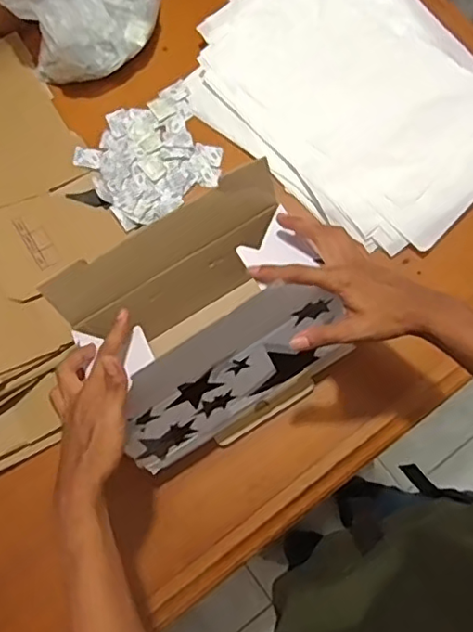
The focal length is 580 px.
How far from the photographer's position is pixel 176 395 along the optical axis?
58.9 cm

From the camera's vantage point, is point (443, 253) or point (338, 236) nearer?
point (338, 236)

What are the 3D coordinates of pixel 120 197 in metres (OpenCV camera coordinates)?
(-0.157, -0.161, 0.778)

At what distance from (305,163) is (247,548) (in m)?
0.49

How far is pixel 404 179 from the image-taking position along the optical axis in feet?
2.47

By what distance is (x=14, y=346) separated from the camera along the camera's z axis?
71.0 centimetres

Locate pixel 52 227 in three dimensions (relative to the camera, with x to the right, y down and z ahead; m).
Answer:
(-0.247, -0.118, 0.771)

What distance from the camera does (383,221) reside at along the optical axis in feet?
2.47

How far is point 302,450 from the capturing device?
2.366ft

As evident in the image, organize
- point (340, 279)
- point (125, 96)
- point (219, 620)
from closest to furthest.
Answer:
point (340, 279) → point (125, 96) → point (219, 620)

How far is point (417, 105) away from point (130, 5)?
0.42 metres

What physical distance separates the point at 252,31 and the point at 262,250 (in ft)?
1.23

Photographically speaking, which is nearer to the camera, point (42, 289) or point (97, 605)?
point (97, 605)

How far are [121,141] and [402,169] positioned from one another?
1.264 ft

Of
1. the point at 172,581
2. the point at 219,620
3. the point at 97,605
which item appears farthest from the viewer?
the point at 219,620

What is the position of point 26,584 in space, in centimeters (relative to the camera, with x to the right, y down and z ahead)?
(-26.4, 33.6, 74.0)

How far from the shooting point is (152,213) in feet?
2.57

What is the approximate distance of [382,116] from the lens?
0.78 metres

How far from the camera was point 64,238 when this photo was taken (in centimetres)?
76.8

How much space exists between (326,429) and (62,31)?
2.007 feet

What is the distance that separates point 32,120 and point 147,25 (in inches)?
8.24

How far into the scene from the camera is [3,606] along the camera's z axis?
28.40 inches

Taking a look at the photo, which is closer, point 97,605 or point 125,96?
point 97,605
